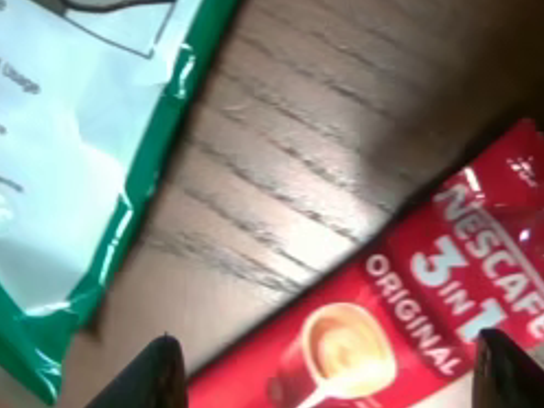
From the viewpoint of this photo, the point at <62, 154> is 5.5 in away.
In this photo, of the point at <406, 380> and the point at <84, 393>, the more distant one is the point at <84, 393>.
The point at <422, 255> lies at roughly 4.9 in from the camera.
